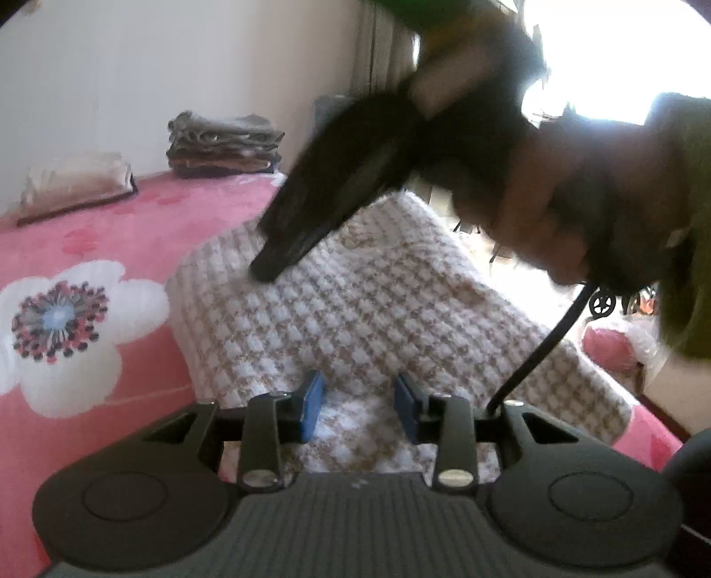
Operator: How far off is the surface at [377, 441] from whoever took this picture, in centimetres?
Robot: 12.4 cm
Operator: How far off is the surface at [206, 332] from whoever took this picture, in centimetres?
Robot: 16.0 cm
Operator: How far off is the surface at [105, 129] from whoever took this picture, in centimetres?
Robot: 102.6 cm
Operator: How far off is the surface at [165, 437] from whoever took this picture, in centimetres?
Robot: 7.6 cm
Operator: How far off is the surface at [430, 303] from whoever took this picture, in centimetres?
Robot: 17.6 cm
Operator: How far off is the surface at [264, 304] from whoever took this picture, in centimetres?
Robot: 16.9 cm
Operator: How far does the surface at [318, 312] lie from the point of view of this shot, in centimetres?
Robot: 16.9 cm
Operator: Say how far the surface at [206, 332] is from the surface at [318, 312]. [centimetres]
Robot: 6.1 cm
